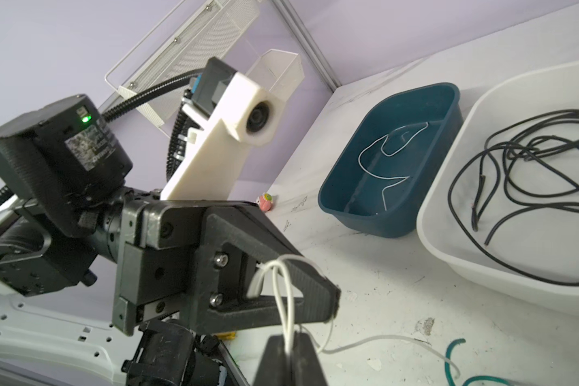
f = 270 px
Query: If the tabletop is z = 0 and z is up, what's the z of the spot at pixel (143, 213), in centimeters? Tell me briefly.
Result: Its height is 28.8 cm.
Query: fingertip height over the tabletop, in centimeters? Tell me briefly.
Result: The drop is 23.7 cm.
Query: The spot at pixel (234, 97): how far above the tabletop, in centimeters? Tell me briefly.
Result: Its height is 29.1 cm.
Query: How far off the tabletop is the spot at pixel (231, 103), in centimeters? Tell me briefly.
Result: Its height is 29.0 cm.
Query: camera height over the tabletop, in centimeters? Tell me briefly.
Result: It's 31.1 cm up.
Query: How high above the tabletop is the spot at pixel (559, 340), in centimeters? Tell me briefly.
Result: It's 0.0 cm up.
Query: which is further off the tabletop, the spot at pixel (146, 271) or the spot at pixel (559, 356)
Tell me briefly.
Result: The spot at pixel (146, 271) is higher.
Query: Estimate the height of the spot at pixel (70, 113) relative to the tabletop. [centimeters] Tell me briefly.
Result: It's 34.5 cm up.
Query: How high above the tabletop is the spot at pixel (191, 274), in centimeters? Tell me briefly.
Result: Its height is 24.9 cm.
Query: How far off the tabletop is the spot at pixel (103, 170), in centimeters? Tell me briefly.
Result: Its height is 31.3 cm.
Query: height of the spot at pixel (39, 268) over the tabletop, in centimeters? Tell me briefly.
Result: Its height is 30.3 cm.
